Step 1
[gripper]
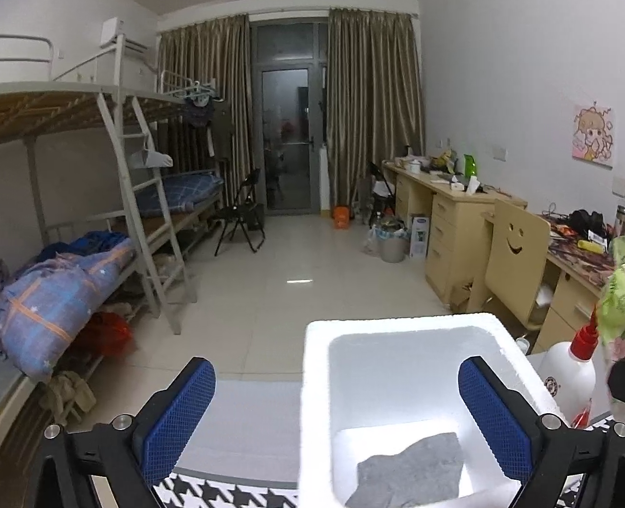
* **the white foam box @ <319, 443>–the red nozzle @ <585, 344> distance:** 0.25 m
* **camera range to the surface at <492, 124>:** 1.83 m
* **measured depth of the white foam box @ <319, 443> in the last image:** 0.14 m
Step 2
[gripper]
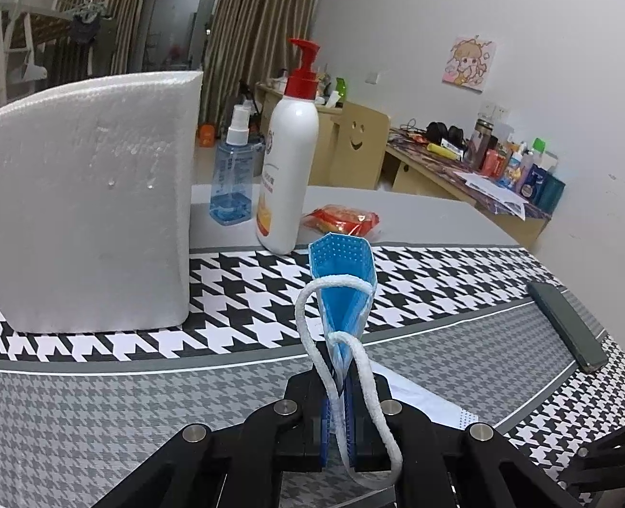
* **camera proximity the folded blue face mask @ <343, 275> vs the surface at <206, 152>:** The folded blue face mask @ <343, 275>
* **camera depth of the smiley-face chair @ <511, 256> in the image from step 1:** 1.00 m
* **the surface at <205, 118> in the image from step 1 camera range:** 2.41 m
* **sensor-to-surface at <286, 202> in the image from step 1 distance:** 3.88 m
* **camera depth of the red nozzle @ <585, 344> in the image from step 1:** 0.17 m
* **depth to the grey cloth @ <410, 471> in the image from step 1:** 0.21 m
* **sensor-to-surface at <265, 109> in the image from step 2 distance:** 2.62 m
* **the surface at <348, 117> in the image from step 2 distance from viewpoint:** 1.15 m
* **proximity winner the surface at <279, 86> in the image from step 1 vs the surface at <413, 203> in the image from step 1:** The surface at <413, 203> in the image from step 1
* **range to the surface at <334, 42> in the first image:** 2.90 m
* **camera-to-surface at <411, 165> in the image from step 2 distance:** 0.87 m
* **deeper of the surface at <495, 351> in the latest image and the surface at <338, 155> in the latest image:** The surface at <338, 155> in the latest image
